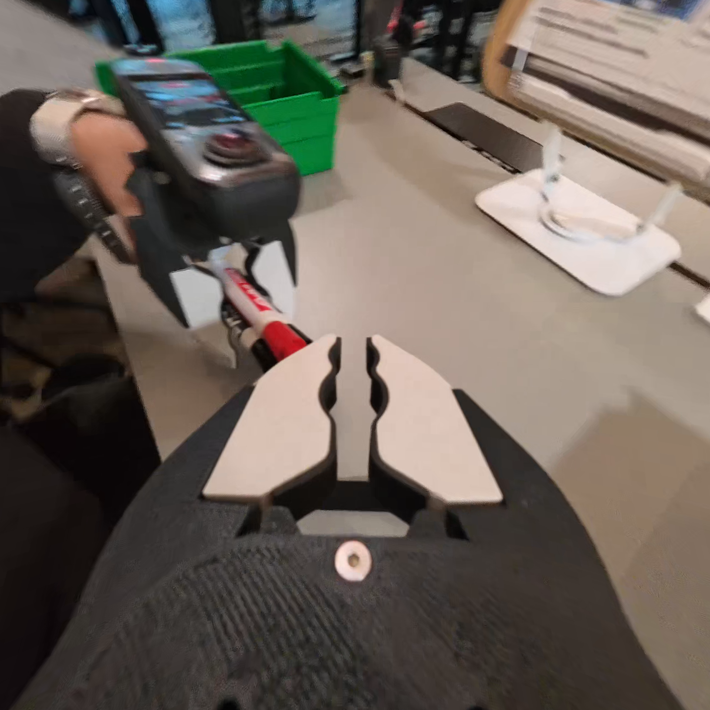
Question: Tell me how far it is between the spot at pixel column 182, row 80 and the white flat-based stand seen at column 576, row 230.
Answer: 443 mm

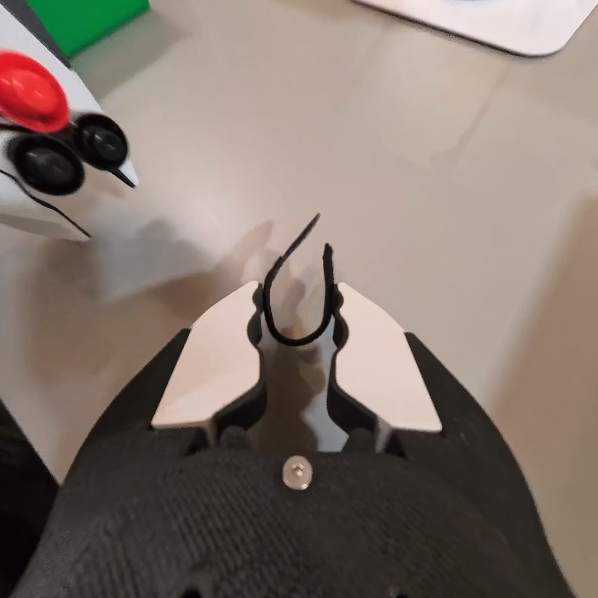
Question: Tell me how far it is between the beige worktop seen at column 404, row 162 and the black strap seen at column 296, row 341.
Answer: 165 mm

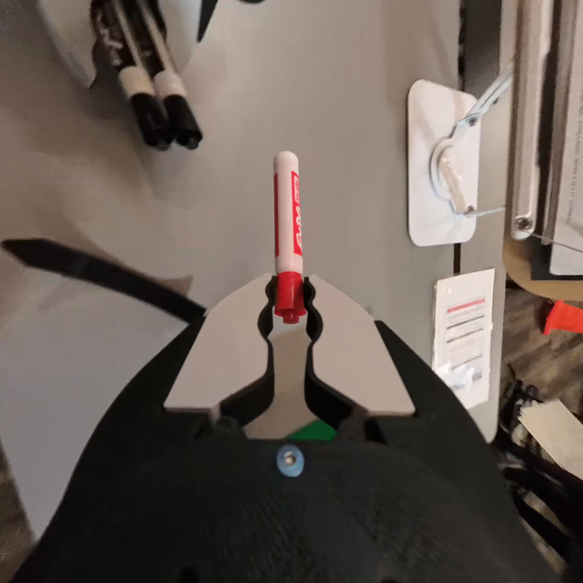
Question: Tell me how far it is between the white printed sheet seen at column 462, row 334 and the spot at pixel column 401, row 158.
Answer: 336 mm

